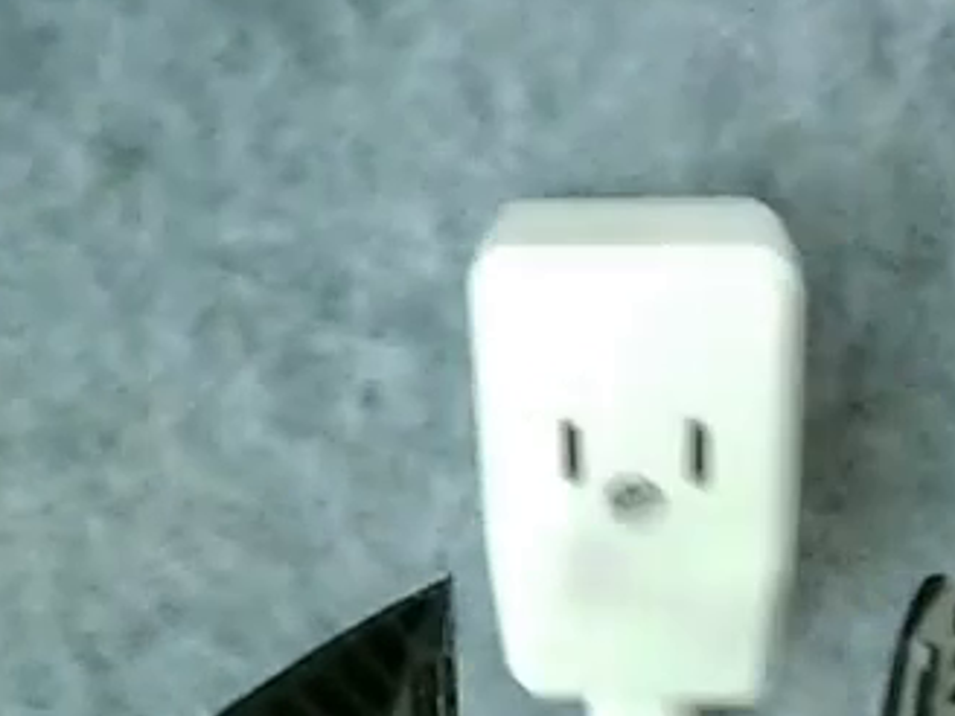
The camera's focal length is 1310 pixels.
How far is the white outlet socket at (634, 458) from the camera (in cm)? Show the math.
Real span ≈ 4.9 cm
Opposite edges: (634, 202), (634, 694)
Apparent span = 694 − 202 = 492 px
Depth = focal length × real span ÷ apparent span = 1310 × 4.9 ÷ 492 = 13.0 cm
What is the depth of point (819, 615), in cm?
15.5
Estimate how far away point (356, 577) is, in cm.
15.2
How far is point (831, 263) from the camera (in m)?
0.136
